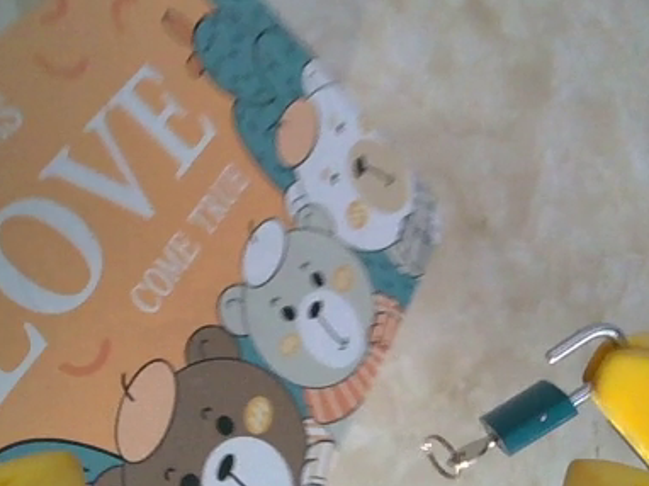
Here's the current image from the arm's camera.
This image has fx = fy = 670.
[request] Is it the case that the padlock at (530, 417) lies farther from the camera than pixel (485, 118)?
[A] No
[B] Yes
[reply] A
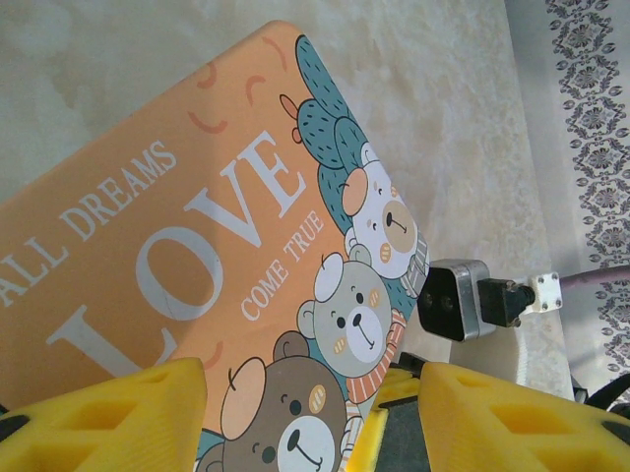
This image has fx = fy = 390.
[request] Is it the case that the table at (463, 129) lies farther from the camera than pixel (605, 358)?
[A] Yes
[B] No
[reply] B
